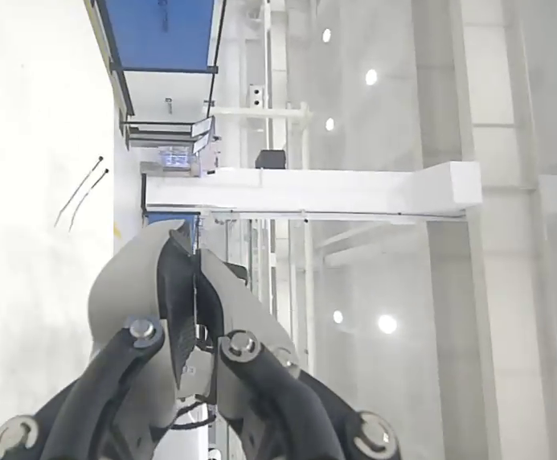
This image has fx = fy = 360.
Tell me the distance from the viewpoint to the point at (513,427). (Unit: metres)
Depth: 3.043 m.
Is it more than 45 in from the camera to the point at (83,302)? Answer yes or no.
no
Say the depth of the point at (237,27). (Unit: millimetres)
Roughly 4390 mm from the viewpoint.
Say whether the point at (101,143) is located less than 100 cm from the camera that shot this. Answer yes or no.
yes
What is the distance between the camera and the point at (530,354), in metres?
I'd say 3.155 m.
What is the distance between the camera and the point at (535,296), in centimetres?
Looks like 323.6 cm.
